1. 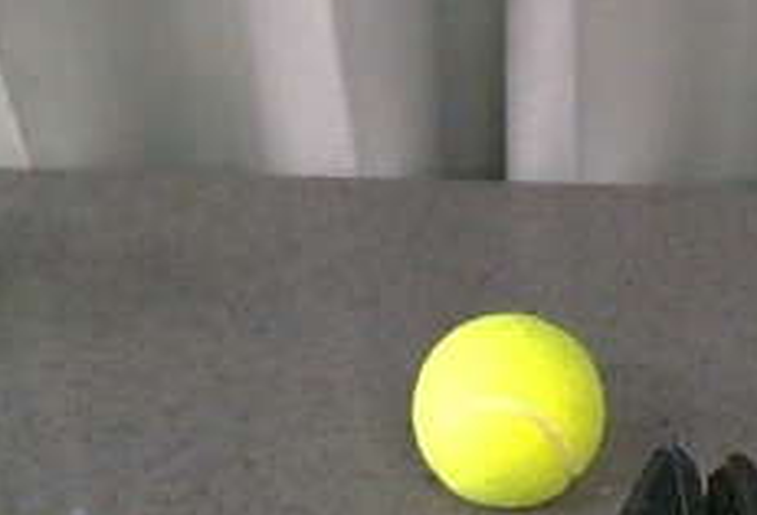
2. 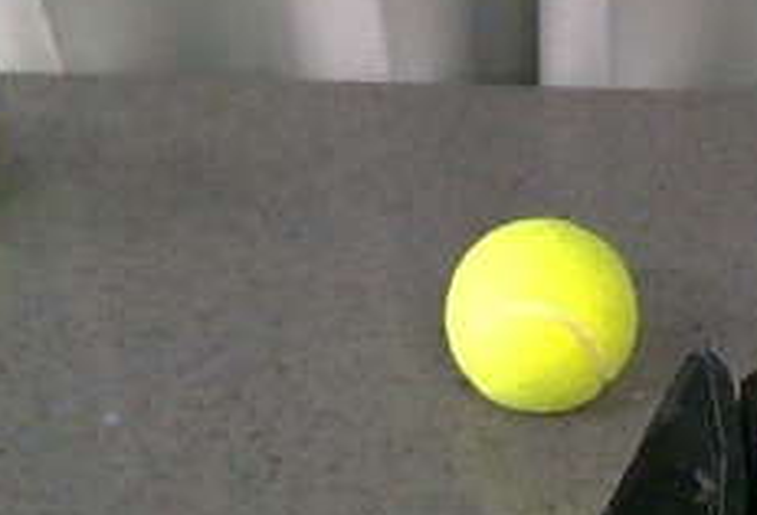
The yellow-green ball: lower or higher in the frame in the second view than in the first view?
higher
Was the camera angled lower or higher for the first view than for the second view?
higher
